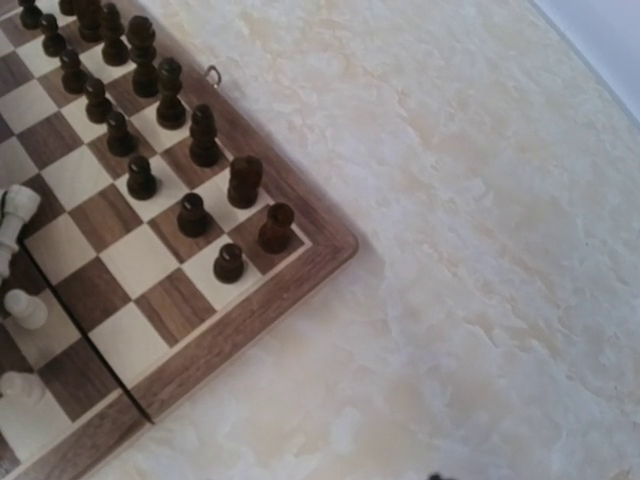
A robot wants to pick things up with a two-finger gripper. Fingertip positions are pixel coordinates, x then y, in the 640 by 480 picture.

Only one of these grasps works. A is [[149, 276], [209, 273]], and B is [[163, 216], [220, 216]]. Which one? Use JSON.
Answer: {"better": "B", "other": "misses"}

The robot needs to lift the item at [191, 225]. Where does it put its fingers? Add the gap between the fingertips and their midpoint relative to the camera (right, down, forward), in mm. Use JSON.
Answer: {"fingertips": [[187, 259], [197, 184]], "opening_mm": 43, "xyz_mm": [-63, -10, 259]}

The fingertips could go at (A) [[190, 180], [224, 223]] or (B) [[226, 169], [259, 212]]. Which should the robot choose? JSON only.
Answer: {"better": "B", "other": "slips"}

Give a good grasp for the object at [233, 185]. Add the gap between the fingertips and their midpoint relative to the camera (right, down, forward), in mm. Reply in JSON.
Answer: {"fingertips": [[207, 213], [277, 171]], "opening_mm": 46, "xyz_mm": [-38, -26, 268]}

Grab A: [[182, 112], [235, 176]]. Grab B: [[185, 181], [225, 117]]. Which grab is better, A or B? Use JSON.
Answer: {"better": "B", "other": "blocked"}

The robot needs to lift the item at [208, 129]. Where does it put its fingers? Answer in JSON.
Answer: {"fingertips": [[188, 168], [218, 126]]}

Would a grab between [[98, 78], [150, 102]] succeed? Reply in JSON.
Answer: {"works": false, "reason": "finger_hits_object"}

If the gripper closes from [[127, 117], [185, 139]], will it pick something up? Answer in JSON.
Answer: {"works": false, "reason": "slips"}

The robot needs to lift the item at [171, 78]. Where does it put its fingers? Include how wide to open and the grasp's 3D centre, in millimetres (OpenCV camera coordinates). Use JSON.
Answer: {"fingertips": [[143, 92], [200, 112]], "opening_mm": 35, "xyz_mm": [-80, -77, 273]}

